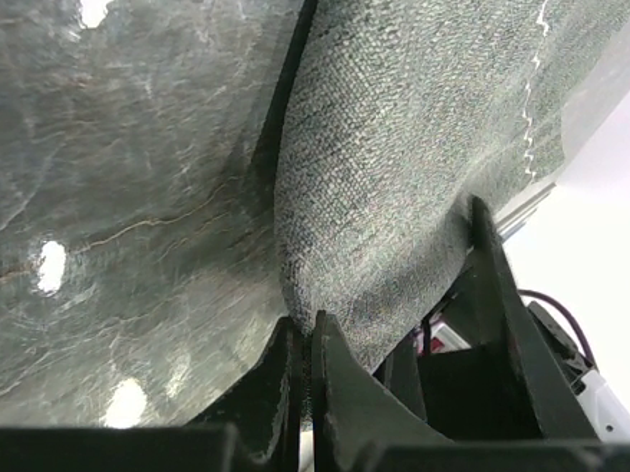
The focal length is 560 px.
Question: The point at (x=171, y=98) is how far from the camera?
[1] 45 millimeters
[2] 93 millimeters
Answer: [2] 93 millimeters

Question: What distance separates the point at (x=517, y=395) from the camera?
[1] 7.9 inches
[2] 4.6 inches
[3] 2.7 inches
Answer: [1] 7.9 inches

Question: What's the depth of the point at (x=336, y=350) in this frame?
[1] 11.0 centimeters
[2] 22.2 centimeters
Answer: [1] 11.0 centimeters

